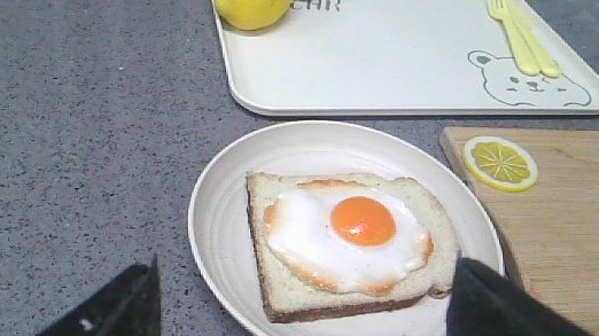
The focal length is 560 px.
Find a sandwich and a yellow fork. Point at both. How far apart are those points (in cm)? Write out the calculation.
Sandwich: pixel (349, 241), depth ≈ 33.7 cm
Yellow fork: pixel (515, 36), depth ≈ 61.9 cm
Gap across the image ≈ 27.8 cm
Depth gap = 61.9 − 33.7 = 28.2 cm
Distance = √(gap across the image² + depth gap²) = √(27.8² + 28.2²) = 39.6 cm
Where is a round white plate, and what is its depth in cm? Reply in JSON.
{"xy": [225, 225], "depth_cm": 35.6}
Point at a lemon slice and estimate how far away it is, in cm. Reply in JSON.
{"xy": [500, 162], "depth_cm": 43.6}
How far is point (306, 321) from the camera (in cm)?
31.7
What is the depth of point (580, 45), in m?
0.655
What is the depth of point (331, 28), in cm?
57.6
